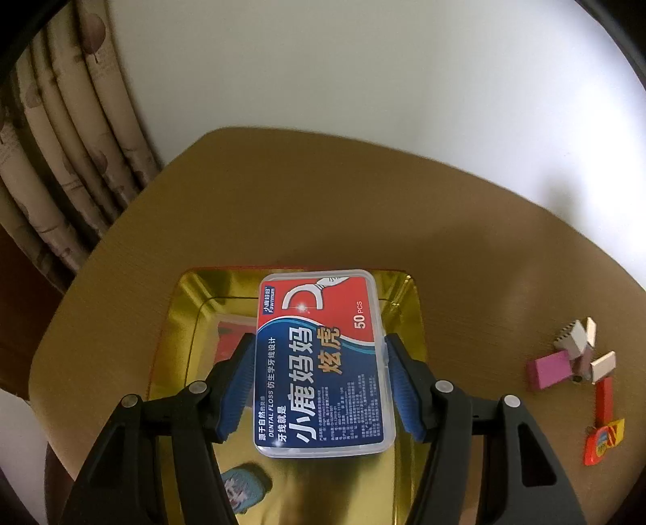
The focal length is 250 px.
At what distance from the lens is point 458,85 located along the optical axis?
23.1 cm

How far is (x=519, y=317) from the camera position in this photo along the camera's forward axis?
0.195 m

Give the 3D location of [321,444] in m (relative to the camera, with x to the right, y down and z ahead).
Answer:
(0.000, 0.067, 0.083)

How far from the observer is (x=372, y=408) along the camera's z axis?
91 millimetres

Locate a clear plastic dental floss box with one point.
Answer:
[319,364]

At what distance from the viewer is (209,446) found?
53 millimetres

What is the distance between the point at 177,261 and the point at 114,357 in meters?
0.131

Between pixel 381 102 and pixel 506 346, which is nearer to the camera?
pixel 506 346

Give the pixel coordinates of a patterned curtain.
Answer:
(68,133)

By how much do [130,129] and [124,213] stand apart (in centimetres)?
39.9

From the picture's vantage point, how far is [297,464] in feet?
0.464

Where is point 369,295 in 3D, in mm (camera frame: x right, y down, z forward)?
(23, 10, 118)

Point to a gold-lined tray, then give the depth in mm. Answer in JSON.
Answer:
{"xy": [194, 307], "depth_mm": 183}

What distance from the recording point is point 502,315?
0.199 meters

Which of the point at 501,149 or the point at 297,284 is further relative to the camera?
the point at 501,149

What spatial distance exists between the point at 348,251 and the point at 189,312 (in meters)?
0.156

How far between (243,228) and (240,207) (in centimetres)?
3.8

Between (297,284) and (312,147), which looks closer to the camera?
(297,284)

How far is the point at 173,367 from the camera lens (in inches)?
5.94

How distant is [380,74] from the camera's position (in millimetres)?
267
